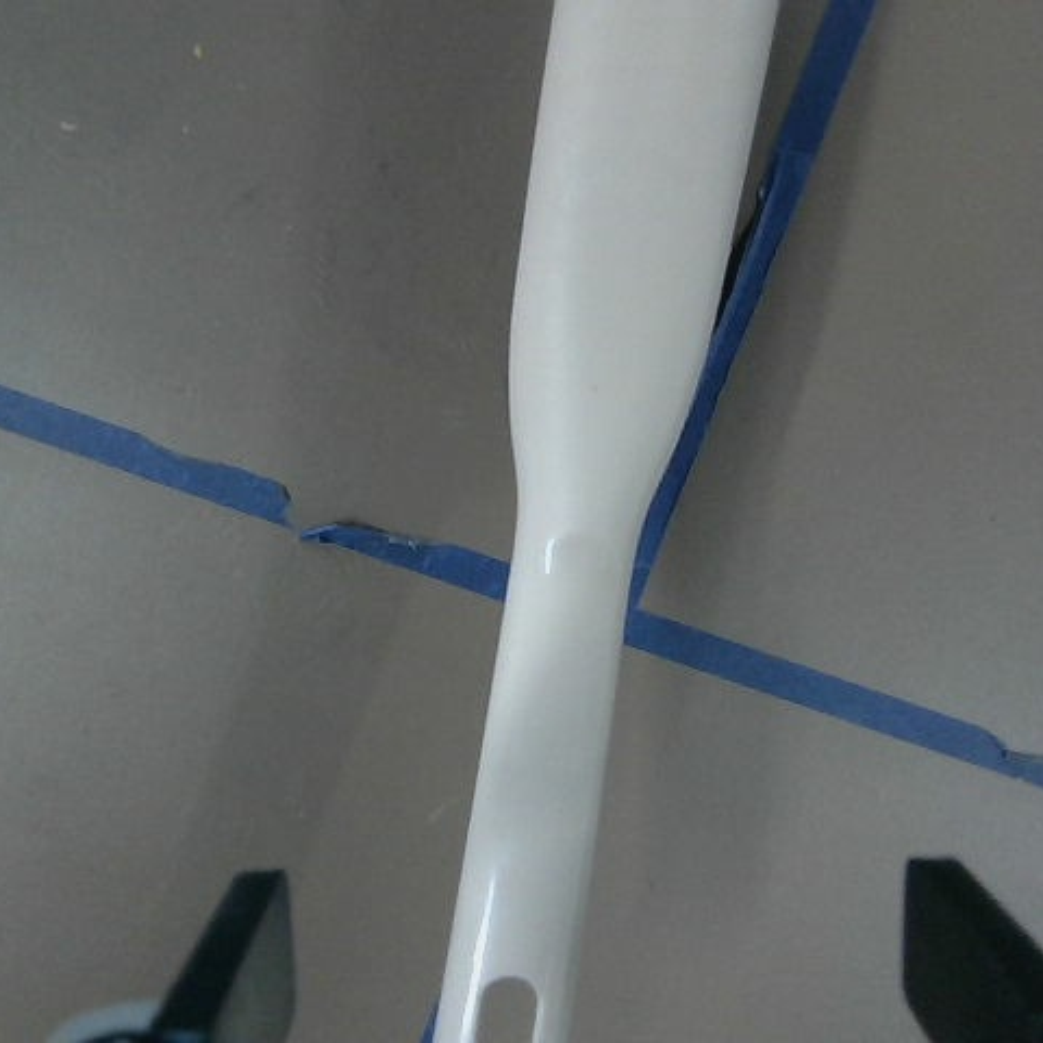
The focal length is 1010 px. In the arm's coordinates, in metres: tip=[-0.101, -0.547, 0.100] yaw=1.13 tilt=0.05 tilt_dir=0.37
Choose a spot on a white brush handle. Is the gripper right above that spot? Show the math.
White brush handle: pixel (652, 81)
Where the gripper would land: (579, 834)
Error right in the image: about 0.016 m
Error up in the image: about 0.131 m
Image right, in the arm's axes = (cos(yaw), sin(yaw)) = (cos(1.13), sin(1.13)) = (0.427, 0.904)
Image up, in the arm's axes = (-sin(yaw), cos(yaw)) = (-0.904, 0.427)
Move = error right * image right + error up * image up = 0.016 * (0.427, 0.904) + 0.131 * (-0.904, 0.427) = (-0.112, 0.070) m
Target = tip + move = (-0.101, -0.547) + (-0.112, 0.070) = (-0.213, -0.477) m
Length of the move = sqrt((-0.112)^2 + 0.070^2) = 0.132 m
Lined up (within 0.02 m)? 0.132 >= 0.02, so no
